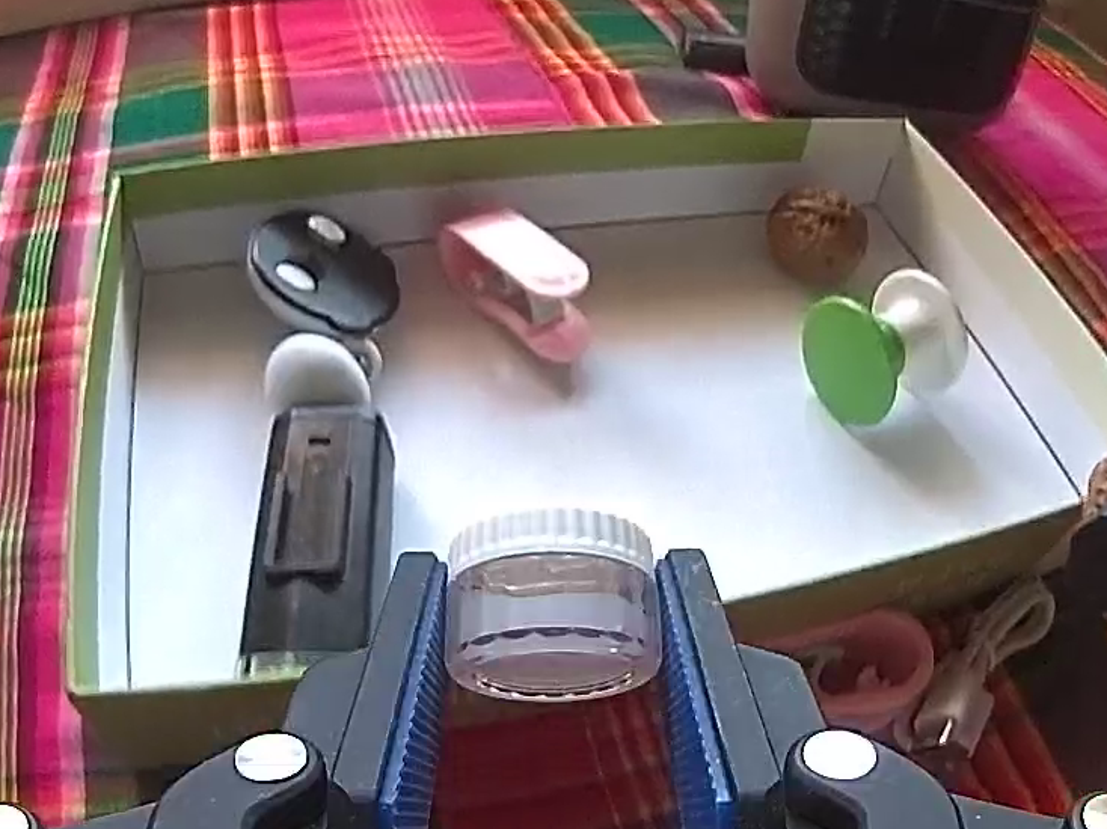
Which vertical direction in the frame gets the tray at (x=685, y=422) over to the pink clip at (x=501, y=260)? up
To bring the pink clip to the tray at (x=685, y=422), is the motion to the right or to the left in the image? right
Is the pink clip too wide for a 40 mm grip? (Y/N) N.
